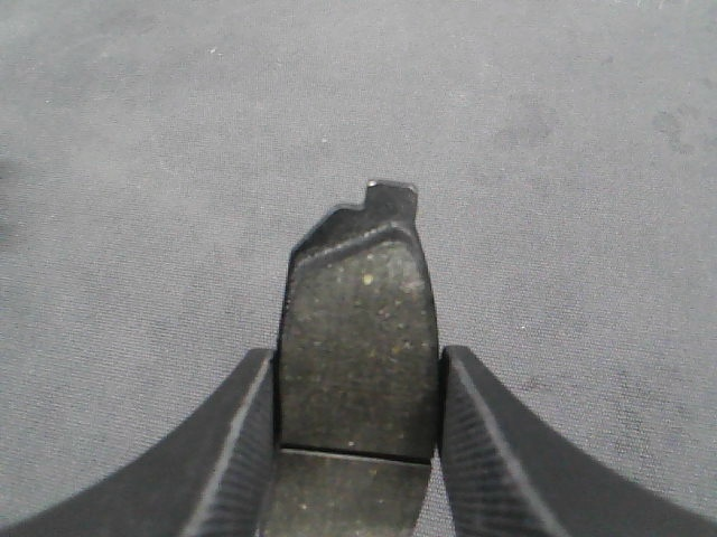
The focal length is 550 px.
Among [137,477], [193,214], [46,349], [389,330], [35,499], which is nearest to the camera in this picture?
[137,477]

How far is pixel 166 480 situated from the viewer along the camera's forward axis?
0.07 meters

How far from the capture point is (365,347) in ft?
0.37

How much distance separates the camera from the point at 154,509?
2.51 inches

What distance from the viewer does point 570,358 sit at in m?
0.36

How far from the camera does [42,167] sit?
1.669 feet

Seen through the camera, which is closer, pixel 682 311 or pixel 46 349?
pixel 682 311

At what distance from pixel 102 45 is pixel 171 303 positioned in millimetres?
346

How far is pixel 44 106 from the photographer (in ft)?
1.82

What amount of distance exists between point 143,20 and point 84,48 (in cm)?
7.0

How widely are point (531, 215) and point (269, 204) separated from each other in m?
0.21

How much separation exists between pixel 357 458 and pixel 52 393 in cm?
35.4

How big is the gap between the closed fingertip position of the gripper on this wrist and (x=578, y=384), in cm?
27.1

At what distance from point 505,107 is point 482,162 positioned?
2.54 inches

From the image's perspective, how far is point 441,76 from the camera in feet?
1.67

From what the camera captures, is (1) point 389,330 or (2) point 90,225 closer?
(1) point 389,330

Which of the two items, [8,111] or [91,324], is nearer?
[91,324]

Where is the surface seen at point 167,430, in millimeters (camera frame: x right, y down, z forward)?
(-126, 119, 366)

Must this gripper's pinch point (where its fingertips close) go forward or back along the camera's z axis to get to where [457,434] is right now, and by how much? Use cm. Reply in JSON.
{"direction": "back", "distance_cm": 2.0}

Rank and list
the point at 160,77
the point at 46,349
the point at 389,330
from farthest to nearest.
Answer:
the point at 160,77
the point at 46,349
the point at 389,330

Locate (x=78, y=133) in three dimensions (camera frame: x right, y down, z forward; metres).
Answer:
(-0.265, -0.110, 0.527)

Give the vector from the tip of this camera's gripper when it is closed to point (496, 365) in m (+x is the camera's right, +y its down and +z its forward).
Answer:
(0.089, 0.045, 0.240)

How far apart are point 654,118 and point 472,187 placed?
6.36 inches

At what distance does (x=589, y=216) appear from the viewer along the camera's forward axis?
0.41 metres

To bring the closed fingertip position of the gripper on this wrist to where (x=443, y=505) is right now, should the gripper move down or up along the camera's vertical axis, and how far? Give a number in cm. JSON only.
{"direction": "down", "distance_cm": 11.8}

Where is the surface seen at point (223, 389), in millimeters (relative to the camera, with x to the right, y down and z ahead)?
(-23, 24, 94)

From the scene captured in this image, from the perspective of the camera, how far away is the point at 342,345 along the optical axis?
11.3 centimetres
